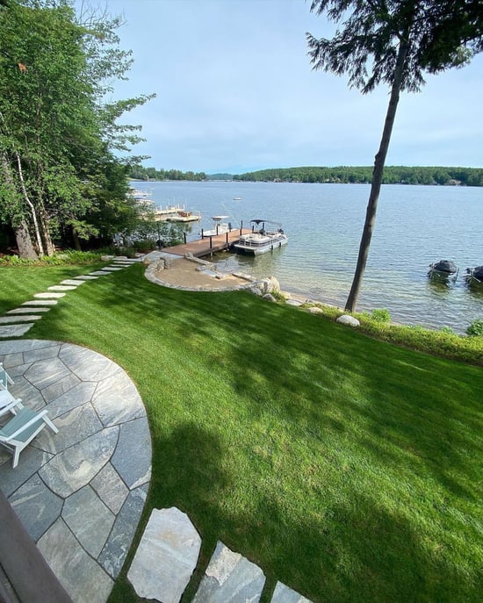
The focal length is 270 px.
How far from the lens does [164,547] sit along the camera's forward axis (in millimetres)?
2078

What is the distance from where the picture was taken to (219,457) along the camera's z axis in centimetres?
275

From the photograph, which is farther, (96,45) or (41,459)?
(96,45)

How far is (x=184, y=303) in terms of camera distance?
6.87 m

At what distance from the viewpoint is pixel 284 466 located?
2.68 meters

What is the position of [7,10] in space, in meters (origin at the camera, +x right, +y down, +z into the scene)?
(-5.73, -7.14, 6.58)

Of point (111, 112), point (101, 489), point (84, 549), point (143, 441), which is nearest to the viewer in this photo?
point (84, 549)

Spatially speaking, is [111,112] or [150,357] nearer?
[150,357]

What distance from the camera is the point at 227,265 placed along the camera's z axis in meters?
16.5

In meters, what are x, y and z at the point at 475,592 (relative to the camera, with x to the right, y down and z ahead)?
(1.62, 2.02, 1.86)

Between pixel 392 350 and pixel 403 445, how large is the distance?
2.57 m

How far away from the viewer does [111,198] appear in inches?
431

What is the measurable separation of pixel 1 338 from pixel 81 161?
8418 millimetres

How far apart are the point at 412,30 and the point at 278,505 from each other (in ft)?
27.3

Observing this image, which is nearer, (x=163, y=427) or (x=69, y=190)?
(x=163, y=427)

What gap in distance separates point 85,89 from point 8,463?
1002cm

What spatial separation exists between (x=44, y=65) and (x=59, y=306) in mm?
6253

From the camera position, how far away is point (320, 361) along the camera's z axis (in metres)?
4.49

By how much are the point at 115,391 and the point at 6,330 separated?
2954 millimetres

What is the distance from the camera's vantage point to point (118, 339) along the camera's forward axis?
485cm

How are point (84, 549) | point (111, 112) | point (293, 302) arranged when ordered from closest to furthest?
point (84, 549) → point (293, 302) → point (111, 112)

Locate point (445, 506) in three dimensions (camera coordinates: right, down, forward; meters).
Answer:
(1.81, 1.82, 2.38)

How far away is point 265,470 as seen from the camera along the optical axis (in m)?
2.64
